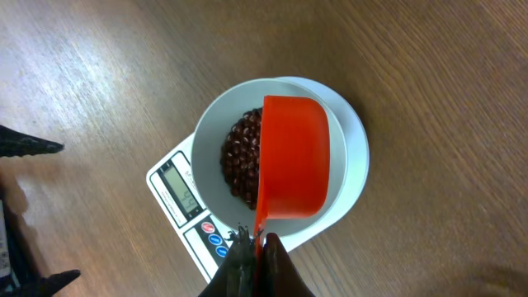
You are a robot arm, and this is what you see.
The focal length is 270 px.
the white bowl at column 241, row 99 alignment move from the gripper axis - left by 18 millimetres, then up by 15 millimetres
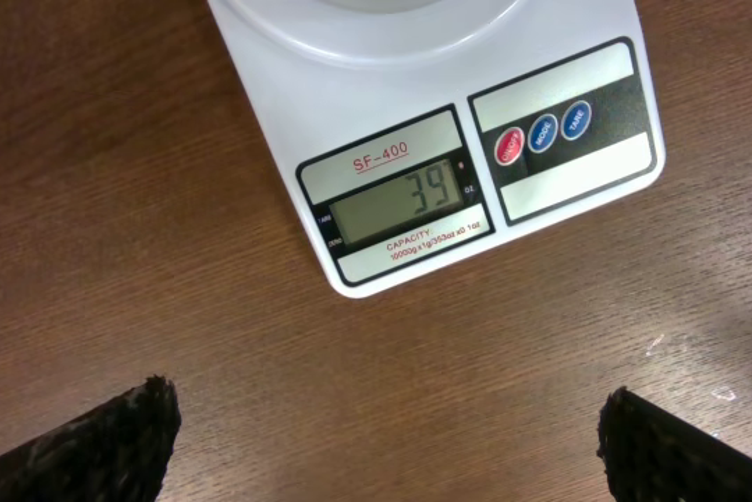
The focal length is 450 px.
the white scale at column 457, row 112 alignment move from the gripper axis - right by 24 millimetres, then up by 43 millimetres
